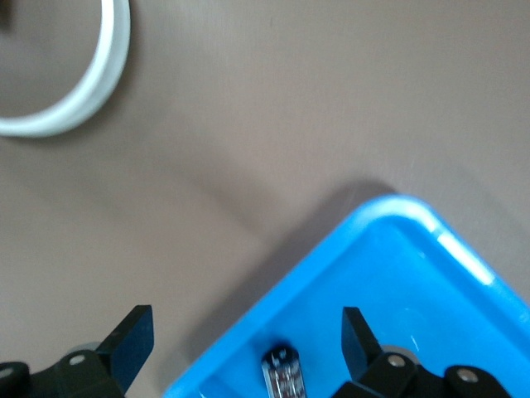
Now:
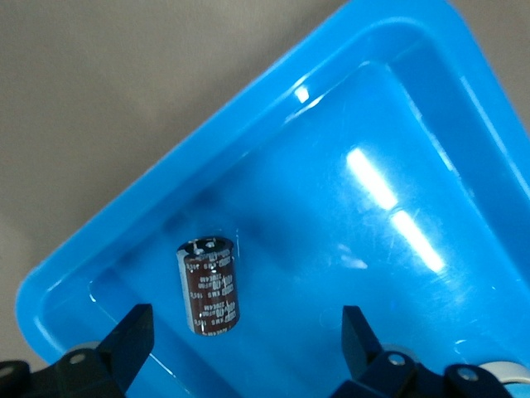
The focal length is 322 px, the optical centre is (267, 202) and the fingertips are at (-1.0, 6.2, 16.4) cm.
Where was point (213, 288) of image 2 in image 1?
[290, 390]
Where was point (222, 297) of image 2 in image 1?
[296, 394]
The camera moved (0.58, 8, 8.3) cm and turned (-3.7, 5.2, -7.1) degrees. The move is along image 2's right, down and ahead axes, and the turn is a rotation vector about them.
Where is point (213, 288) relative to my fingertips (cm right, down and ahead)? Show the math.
Match in image 1: (290, 390)
Lens distortion: small
Without the rotation = (290, 390) rotated by (3.7, -5.2, 7.1) degrees = (239, 363)
Parallax in y = 363 - 288 = 75 px
Pixels from centre = 363 - 202 = 161 px
Depth = (focal length * move down - pixels from centre * move ahead) / parallax = (322 * 8 - 161 * 8.3) / 75 = (2576 - 1336.3) / 75 = 1239.7 / 75 = 16.5 cm
Right of the camera = (x - centre x) * depth / focal length = (213 - 267) * 16.5 / 322 = -2.8 cm
Down from the camera = (y - centre y) * depth / focal length = (288 - 202) * 16.5 / 322 = 4.4 cm
Offset = (right, down, depth) - fingertips = (-2.8, 4.4, 16.5) - (-1.0, 6.2, 16.4) = (-1.8, -1.8, 0.1) cm
Between the fingers? no
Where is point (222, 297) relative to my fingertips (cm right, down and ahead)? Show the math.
Match in image 1: (296, 394)
Lens distortion: small
Without the rotation = (296, 394) rotated by (3.7, -5.2, 7.1) degrees = (244, 367)
Parallax in y = 367 - 297 = 70 px
Pixels from centre = 367 - 202 = 165 px
Depth = (focal length * move down - pixels from centre * move ahead) / parallax = (322 * 8 - 165 * 8.3) / 70 = (2576 - 1369.5) / 70 = 1206.5 / 70 = 17.2 cm
Right of the camera = (x - centre x) * depth / focal length = (222 - 267) * 17.2 / 322 = -2.4 cm
Down from the camera = (y - centre y) * depth / focal length = (297 - 202) * 17.2 / 322 = 5.1 cm
Offset = (right, down, depth) - fingertips = (-2.4, 5.1, 17.2) - (-1.0, 6.2, 16.4) = (-1.4, -1.1, 0.8) cm
Between the fingers? maybe
